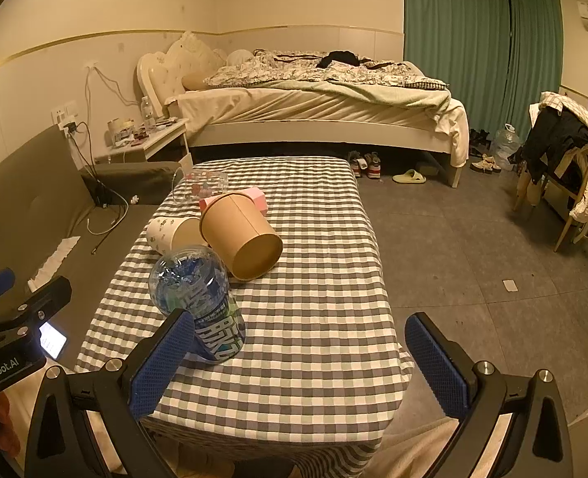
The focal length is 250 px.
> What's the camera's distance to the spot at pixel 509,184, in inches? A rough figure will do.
The spot at pixel 509,184 sits about 64 in away.
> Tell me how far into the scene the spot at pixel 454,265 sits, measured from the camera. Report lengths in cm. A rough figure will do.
Looks like 99 cm.
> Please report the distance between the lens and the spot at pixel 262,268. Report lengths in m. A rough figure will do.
The camera is 0.33 m from the spot at pixel 262,268.
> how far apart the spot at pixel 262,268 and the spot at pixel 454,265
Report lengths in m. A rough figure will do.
Looks like 1.02 m.
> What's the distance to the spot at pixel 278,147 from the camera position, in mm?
That's 1714 mm.
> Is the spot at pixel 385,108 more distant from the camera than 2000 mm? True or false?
false
